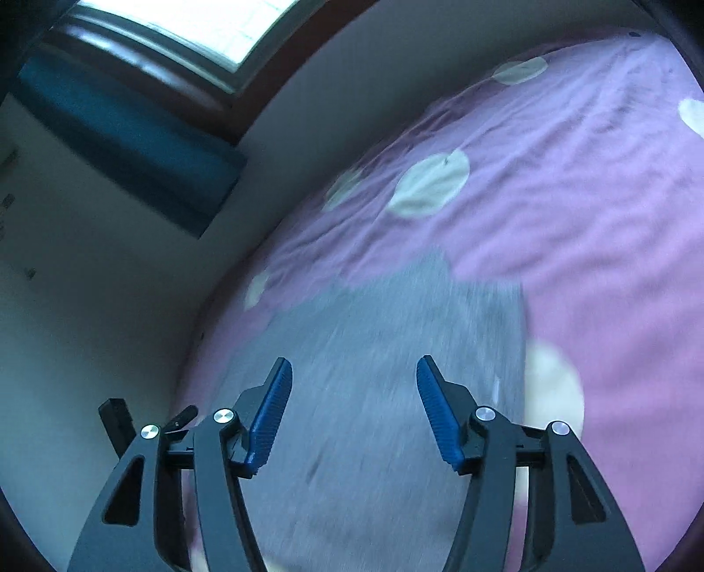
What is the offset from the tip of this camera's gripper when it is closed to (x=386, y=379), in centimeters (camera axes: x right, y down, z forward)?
(2.3, 2.5, 6.5)

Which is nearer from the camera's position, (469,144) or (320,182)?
(469,144)

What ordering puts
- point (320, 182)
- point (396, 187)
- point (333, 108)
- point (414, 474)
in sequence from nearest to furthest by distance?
point (414, 474) < point (396, 187) < point (333, 108) < point (320, 182)

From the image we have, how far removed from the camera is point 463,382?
144 millimetres

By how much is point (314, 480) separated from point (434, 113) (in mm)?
495

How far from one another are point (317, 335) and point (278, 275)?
218 mm

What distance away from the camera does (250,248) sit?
0.792 meters

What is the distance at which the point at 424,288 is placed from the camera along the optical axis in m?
0.215

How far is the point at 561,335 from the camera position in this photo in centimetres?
11.8

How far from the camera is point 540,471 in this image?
5.4 centimetres

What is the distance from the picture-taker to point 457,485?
0.369 feet

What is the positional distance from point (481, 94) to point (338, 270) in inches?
13.49

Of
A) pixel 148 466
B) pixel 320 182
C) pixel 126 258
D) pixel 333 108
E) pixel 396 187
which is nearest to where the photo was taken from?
pixel 148 466

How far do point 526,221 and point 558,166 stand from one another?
69 millimetres

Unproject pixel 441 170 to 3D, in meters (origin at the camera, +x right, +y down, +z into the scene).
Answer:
(0.099, -0.142, 0.278)

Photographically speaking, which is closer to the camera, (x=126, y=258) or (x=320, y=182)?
(x=320, y=182)

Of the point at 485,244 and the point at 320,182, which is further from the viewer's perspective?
the point at 320,182

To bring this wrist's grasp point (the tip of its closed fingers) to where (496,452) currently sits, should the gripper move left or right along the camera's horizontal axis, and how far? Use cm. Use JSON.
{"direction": "right", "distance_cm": 3.7}

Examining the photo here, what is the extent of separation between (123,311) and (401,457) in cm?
121.2

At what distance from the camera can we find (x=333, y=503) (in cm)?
15.8

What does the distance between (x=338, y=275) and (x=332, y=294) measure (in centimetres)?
2.8

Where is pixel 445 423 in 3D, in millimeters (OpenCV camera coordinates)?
(30, 42, 79)

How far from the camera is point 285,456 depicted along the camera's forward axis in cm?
22.6

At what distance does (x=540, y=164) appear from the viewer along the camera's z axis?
0.177 meters

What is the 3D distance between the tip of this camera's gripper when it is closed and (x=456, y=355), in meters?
0.068

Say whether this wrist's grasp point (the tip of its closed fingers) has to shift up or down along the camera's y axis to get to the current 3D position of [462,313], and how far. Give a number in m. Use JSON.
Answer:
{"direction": "up", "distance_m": 0.024}

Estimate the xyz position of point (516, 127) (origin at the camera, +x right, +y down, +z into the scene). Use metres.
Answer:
(0.177, -0.184, 0.217)
